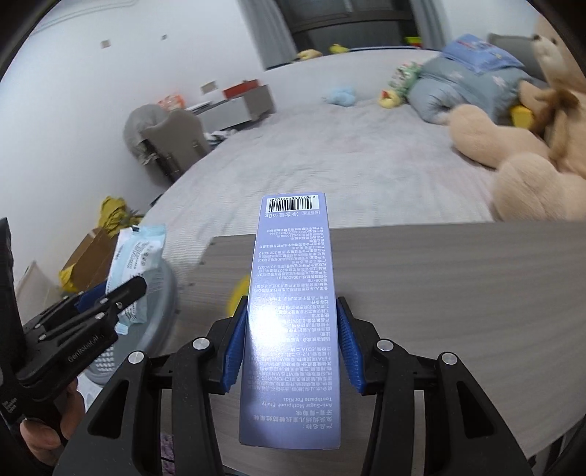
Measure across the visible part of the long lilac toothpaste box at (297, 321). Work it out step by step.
Actual size ≈ 4.2 cm
Opposite edges: (247, 321), (337, 321)
Apparent size = 337 − 247 = 90 px
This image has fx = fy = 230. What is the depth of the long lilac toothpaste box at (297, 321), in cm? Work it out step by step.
Distance from the camera = focal length × actual size / apparent size = 230 × 4.2 / 90 = 10.7 cm
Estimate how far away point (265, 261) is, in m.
0.122
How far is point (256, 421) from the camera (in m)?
0.072
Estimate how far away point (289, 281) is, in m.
0.113
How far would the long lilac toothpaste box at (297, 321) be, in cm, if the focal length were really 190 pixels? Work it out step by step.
Distance from the camera = focal length × actual size / apparent size = 190 × 4.2 / 90 = 8.9 cm
